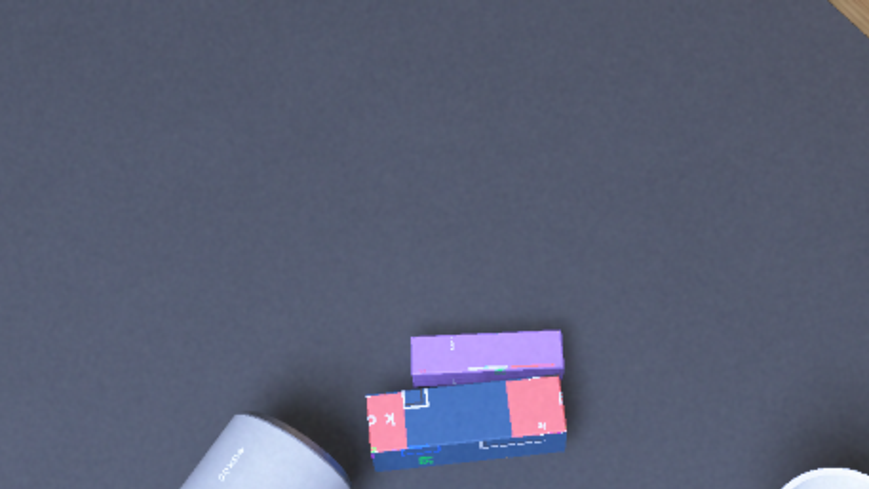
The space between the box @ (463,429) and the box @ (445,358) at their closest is 0.8 cm.
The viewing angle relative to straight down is 29 deg.
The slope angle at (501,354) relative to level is 0 deg.
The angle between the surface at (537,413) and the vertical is 90 deg.
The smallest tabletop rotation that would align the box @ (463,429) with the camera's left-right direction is 5 deg.
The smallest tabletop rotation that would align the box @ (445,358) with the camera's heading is 88 deg.
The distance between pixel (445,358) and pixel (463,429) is 4.4 cm.
